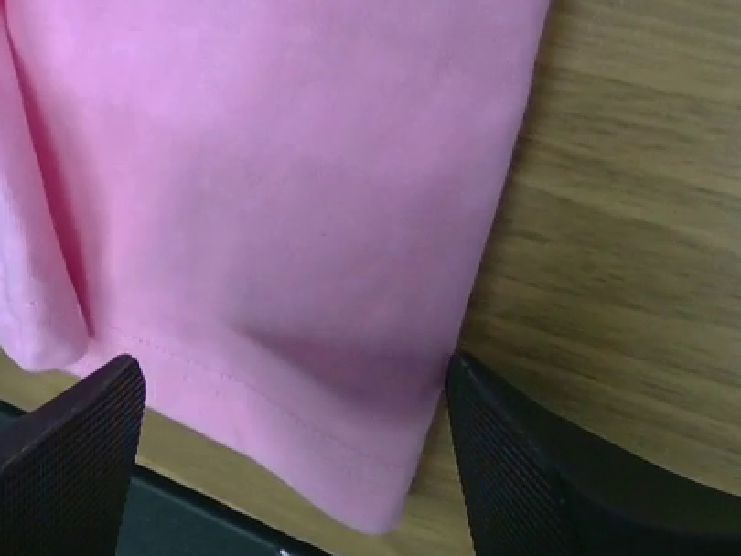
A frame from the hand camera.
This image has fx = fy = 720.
claw tip to the pink t-shirt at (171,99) distance - 6.1 centimetres.
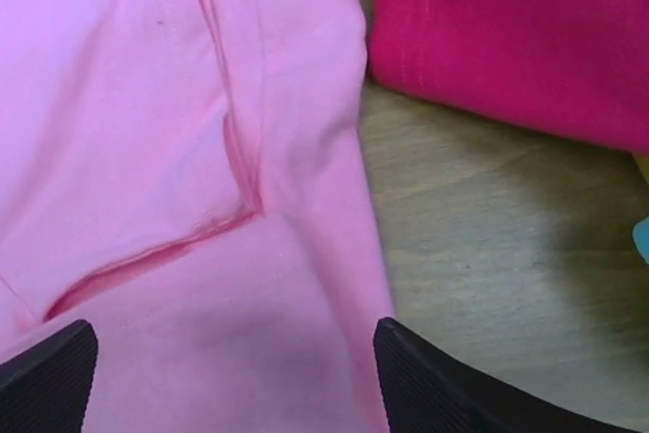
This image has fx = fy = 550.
claw tip to the pink t-shirt at (69,120) distance - 15.0 centimetres.
